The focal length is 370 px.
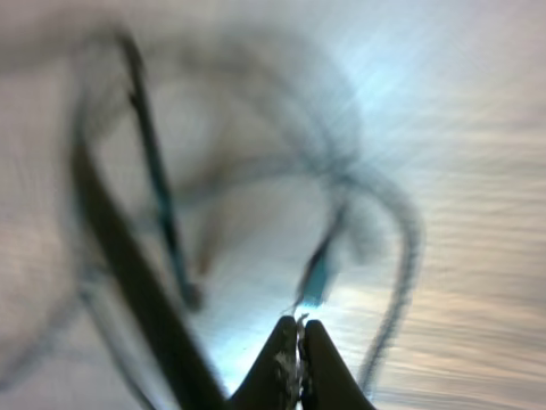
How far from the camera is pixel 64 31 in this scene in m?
0.209

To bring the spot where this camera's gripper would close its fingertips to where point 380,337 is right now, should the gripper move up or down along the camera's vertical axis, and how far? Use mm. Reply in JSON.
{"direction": "down", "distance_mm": 56}

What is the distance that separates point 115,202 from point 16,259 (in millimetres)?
69

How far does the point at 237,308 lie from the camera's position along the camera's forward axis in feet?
0.785

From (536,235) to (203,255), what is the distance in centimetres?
22.0

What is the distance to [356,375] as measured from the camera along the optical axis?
0.249 m

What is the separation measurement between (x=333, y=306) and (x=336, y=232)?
0.164 feet

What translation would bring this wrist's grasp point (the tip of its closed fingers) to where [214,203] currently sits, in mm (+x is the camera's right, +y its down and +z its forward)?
(-42, -35, 132)

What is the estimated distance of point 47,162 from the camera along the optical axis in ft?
0.728

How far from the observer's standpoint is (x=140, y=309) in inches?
9.40

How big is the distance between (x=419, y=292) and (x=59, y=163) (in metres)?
0.235

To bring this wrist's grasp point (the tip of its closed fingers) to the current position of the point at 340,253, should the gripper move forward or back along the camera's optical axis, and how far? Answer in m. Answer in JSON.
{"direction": "forward", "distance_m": 0.138}

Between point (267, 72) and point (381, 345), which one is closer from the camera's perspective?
point (267, 72)

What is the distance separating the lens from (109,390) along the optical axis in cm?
24.9

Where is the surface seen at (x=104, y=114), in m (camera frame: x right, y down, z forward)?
(-0.095, -0.051, 0.217)

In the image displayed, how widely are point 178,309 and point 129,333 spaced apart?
0.115ft

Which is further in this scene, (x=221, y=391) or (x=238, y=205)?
(x=221, y=391)

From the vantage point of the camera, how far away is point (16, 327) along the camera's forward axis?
24.1cm

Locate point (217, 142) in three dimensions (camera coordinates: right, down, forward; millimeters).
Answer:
(-32, -36, 220)

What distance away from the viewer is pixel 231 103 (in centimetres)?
21.6

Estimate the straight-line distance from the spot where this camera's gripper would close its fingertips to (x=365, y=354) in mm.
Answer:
176

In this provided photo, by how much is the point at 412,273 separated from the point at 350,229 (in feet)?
0.171

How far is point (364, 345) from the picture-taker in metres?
0.245

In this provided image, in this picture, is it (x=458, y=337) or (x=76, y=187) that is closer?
(x=76, y=187)

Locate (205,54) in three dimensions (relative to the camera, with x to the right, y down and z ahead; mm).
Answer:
(-38, -85, 211)
